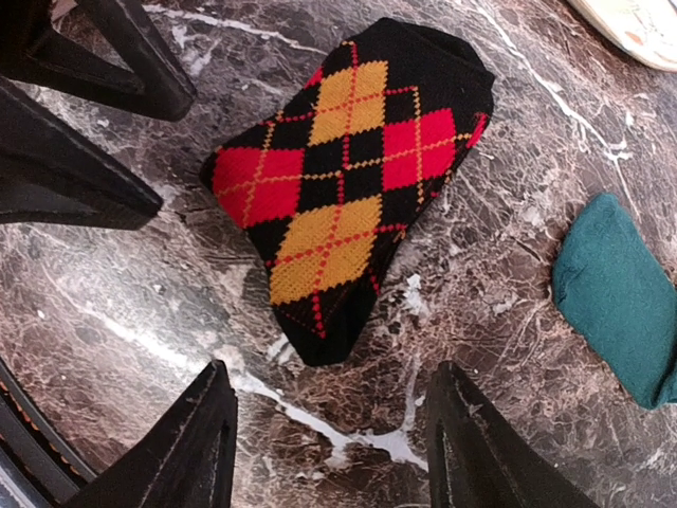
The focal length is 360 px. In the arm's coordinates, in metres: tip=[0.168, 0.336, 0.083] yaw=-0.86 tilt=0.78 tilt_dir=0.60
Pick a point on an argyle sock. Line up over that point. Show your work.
Argyle sock: pixel (328, 182)
Where the gripper would land: (318, 359)
Offset right in the image ~ 0.003 m
Offset up in the image ~ 0.068 m
Image right, in the arm's axes = (cos(yaw), sin(yaw)) = (cos(-0.86), sin(-0.86)) = (0.652, -0.758)
Image up, in the arm's axes = (-sin(yaw), cos(yaw)) = (0.758, 0.652)
Move = offset right * image right + offset up * image up = 0.003 * (0.652, -0.758) + 0.068 * (0.758, 0.652) = (0.054, 0.042) m
Goal = tip + move = (0.168, 0.336) + (0.054, 0.042) = (0.222, 0.378) m
Length of the move = sqrt(0.054**2 + 0.042**2) = 0.068 m
Already lined up (within 0.02 m)? 0.068 >= 0.02, so no
